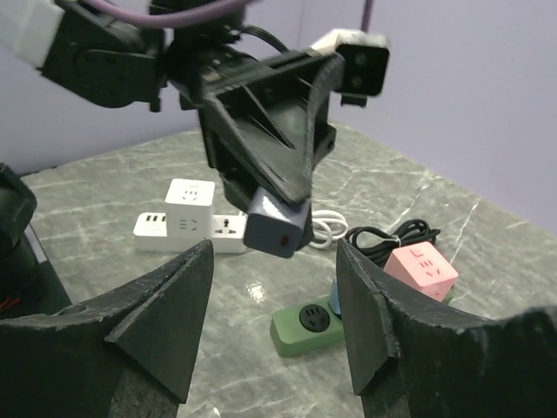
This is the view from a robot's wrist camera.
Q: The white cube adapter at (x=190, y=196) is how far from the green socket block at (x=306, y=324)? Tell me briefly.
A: About 21.8 cm, straight-line.
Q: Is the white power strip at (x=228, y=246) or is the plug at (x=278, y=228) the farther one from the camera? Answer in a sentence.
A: That's the white power strip.
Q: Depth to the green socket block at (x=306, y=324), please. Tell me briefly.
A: 39.3 cm from the camera.
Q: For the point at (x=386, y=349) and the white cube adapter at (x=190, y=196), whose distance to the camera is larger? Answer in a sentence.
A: The white cube adapter at (x=190, y=196) is deeper.
